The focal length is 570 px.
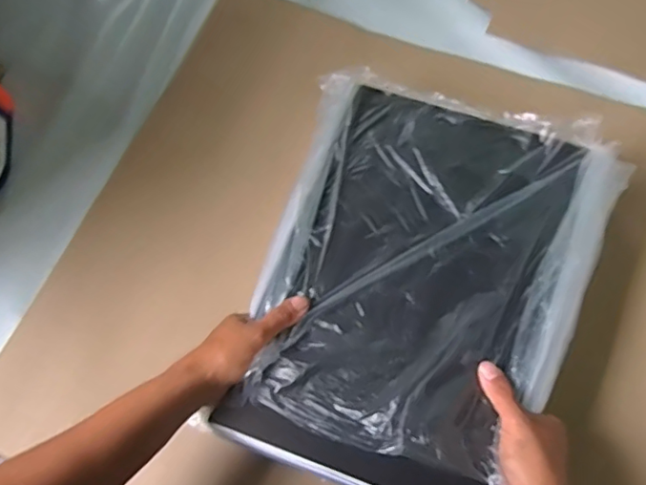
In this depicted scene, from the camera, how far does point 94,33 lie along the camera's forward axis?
2.472 ft

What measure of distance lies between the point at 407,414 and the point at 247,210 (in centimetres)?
30.9

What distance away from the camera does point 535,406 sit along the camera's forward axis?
465mm

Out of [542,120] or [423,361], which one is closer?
[423,361]

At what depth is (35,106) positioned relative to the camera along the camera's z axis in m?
0.713

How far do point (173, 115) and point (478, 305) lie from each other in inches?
16.41

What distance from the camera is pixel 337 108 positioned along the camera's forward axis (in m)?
0.594

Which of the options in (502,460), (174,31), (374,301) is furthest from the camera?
(174,31)

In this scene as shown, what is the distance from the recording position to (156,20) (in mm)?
763

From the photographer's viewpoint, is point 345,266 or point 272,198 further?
point 272,198

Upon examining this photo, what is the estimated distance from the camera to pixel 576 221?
20.58 inches

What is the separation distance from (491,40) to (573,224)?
31.9 cm

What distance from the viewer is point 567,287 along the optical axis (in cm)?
50.2

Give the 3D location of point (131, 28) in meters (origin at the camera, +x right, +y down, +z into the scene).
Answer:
(-0.249, -0.277, 0.754)

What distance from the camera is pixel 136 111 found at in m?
0.703

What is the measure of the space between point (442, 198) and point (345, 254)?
111mm

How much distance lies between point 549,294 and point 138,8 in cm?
63.0

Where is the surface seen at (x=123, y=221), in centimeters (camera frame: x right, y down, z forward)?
(-22.2, -2.2, 63.6)

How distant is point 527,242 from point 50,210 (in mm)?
526

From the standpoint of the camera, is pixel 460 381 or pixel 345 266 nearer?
pixel 460 381

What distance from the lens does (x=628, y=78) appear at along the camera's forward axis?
676 millimetres

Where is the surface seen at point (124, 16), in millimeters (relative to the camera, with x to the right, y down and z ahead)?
(-261, -296, 765)

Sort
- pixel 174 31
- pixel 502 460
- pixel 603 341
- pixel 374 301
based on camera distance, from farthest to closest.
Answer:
1. pixel 174 31
2. pixel 603 341
3. pixel 374 301
4. pixel 502 460
